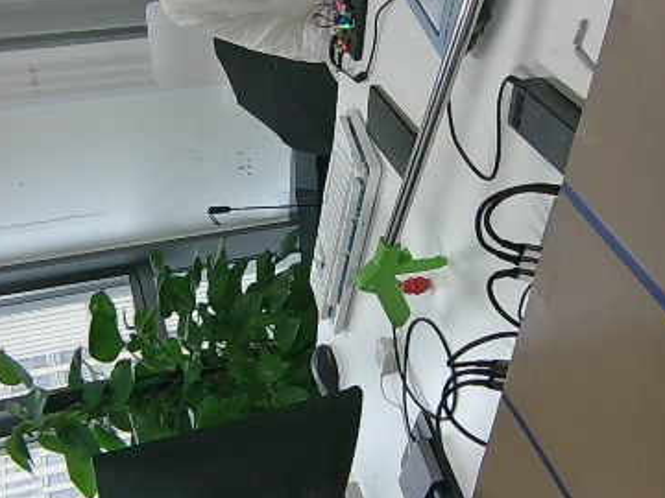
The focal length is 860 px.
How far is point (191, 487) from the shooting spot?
102.6 cm

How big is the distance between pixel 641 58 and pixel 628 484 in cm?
30.6

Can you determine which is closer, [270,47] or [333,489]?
[333,489]

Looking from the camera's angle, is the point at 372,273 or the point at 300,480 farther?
the point at 300,480

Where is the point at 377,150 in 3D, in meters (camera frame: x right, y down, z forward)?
(0.065, -0.142, 1.231)

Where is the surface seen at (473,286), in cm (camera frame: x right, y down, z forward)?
(16.4, 4.4, 100.8)

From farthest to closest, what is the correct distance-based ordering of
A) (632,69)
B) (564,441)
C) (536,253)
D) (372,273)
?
(372,273) → (536,253) → (564,441) → (632,69)

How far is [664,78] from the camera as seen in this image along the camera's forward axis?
52.3cm

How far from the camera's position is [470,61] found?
92.1 cm

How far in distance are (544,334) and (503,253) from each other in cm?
11.0

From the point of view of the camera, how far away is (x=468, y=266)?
1.015 meters

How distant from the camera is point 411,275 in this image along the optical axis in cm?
115.3

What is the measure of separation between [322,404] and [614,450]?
1.392 ft

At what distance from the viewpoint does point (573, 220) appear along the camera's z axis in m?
0.643

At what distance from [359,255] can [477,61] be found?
52.8 cm

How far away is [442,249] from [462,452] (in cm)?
25.7

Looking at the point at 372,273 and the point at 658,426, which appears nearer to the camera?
the point at 658,426

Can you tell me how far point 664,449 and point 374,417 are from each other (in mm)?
901

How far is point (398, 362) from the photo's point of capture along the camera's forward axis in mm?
1276

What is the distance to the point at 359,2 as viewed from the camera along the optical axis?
1.177 meters

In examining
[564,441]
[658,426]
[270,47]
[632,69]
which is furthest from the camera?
[270,47]

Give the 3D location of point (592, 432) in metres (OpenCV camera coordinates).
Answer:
(0.200, 0.141, 0.672)

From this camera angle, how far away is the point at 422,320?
1.173m
